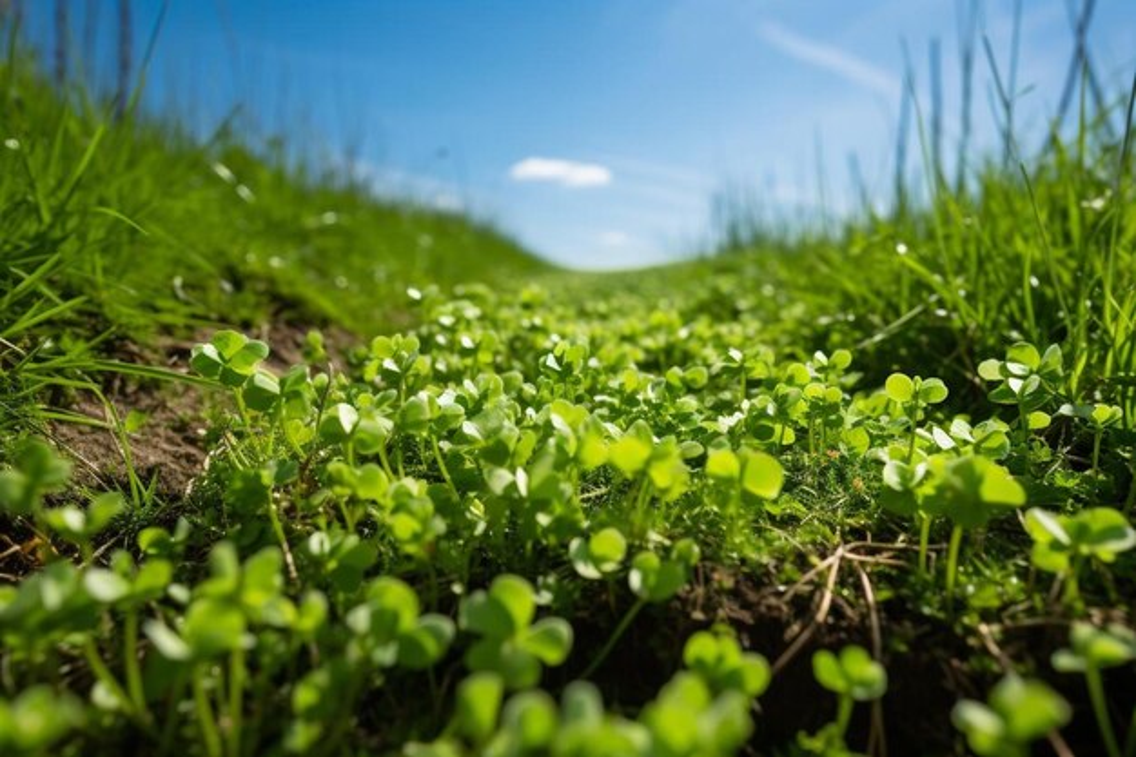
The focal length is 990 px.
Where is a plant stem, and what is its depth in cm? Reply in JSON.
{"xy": [133, 663], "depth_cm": 26.7}
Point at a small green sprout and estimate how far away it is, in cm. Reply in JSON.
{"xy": [968, 500], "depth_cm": 30.3}
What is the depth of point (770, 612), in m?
0.33
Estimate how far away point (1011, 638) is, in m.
0.31
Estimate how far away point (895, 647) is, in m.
0.31
